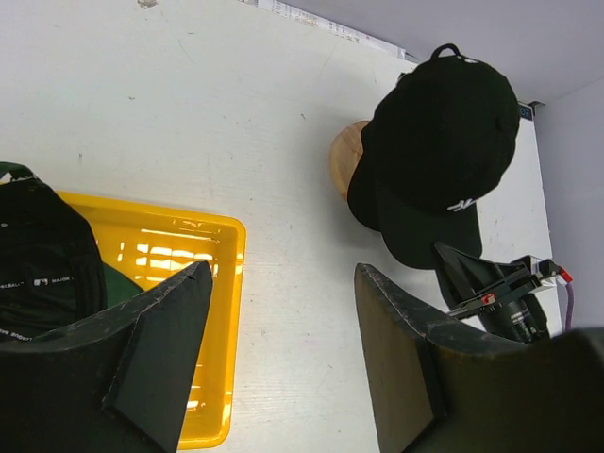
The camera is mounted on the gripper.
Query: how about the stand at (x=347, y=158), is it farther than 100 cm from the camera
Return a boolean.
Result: false
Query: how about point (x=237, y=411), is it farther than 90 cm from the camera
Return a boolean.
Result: false
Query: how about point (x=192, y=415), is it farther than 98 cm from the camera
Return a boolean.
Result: false
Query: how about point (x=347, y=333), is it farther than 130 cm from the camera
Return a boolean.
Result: false
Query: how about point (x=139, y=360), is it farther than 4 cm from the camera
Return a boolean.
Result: true
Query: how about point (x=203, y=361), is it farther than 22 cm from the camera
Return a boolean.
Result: true
